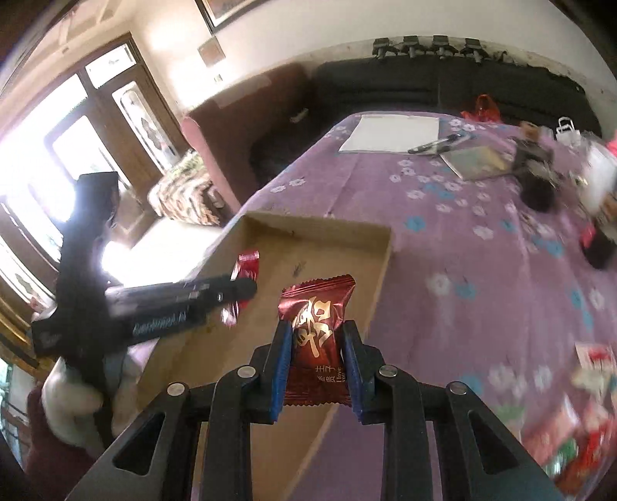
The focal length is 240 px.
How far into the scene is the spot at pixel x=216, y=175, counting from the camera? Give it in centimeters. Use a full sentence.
From the lens, the spot at pixel x=216, y=175 is about 121.8 cm away.
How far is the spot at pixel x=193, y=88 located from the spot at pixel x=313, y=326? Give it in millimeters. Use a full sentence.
The spot at pixel x=193, y=88 and the spot at pixel x=313, y=326 are 2995 mm apart.
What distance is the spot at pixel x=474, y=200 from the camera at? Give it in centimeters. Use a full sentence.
Along the camera's viewing axis, the spot at pixel x=474, y=200 is 25.7 cm out.
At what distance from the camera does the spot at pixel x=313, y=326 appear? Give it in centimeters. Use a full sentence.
The spot at pixel x=313, y=326 appears at a camera distance of 11.5 cm.
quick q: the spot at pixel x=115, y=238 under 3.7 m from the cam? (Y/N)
Y.
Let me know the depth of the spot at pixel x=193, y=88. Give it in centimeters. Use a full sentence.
Looking through the camera, the spot at pixel x=193, y=88 is about 185.0 cm away.
